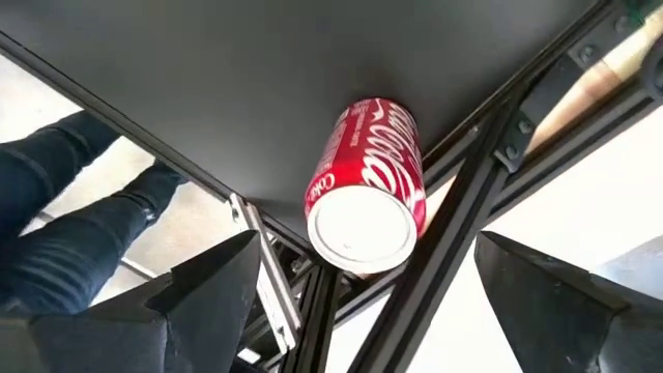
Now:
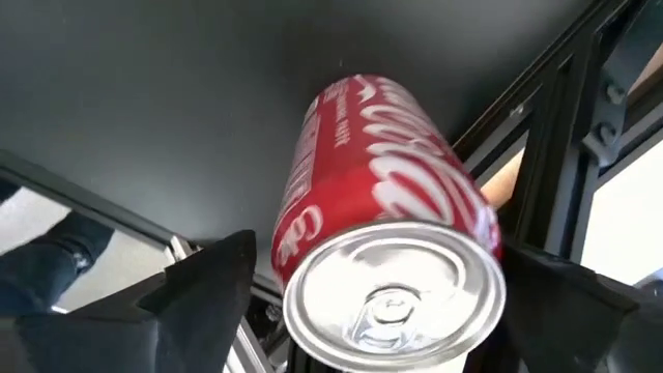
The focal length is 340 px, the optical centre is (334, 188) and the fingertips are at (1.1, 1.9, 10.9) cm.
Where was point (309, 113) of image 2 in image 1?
[341, 118]
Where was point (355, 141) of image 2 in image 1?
[360, 145]
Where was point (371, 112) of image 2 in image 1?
[375, 129]
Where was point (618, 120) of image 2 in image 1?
[521, 144]
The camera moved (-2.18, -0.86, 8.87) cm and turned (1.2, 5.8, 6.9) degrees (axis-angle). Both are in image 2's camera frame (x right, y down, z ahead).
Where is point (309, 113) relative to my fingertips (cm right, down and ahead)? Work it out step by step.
Same point in image 1: (341, 118)
Lens distortion: small
Corrected for the turn = (341, 118) rotated by (-1.2, -5.8, -6.9) degrees = (299, 127)
Shift in y = 127 - 113 = 14 px
Pixels from centre = 127 - 188 = -61 px
Depth = (focal length · move down - pixels from centre · move ahead) / shift = (340 · (-0.86) - (-61) · 8.87) / 14 = (-292.4 - (-541.07)) / 14 = 248.67 / 14 = 17.8 cm
Right of the camera = (x - centre x) · depth / focal length = (309 - 334) · 17.8 / 340 = -1.3 cm
Down from the camera = (y - centre y) · depth / focal length = (113 - 188) · 17.8 / 340 = -3.9 cm
From the fingertips = (right, down, depth) - fingertips = (-1.3, -3.9, 17.8) - (1.1, 1.9, 10.9) = (-2.4, -5.8, 6.9) cm
Between the fingers? no
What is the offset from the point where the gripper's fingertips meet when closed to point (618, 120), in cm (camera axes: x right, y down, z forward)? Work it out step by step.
Same point in image 1: (521, 144)
Lens distortion: small
Corrected for the turn = (521, 144) rotated by (-1.2, -5.8, -6.9) degrees = (472, 134)
Shift in x = 472 - 618 = -146 px
Pixels from centre = 472 - 334 = 138 px
Depth = (focal length · move right - pixels from centre · move ahead) / shift = (340 · (-2.18) - 138 · 8.87) / (-146) = (-741.2 - 1224.06) / (-146) = -1965.26 / (-146) = 13.5 cm
Right of the camera ≈ 11.5 cm
Down from the camera ≈ -2.7 cm
From the fingertips = (right, down, depth) - fingertips = (11.5, -2.7, 13.5) - (1.1, 1.9, 10.9) = (10.4, -4.6, 2.6) cm
Between the fingers? no
